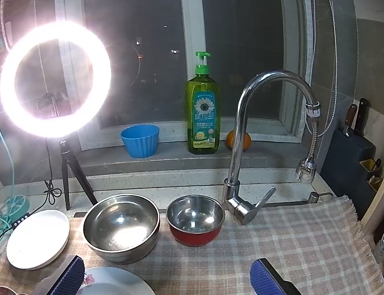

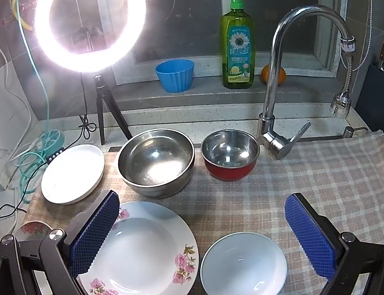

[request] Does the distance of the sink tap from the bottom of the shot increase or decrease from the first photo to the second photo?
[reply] increase
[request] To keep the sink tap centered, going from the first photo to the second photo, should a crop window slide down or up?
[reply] up
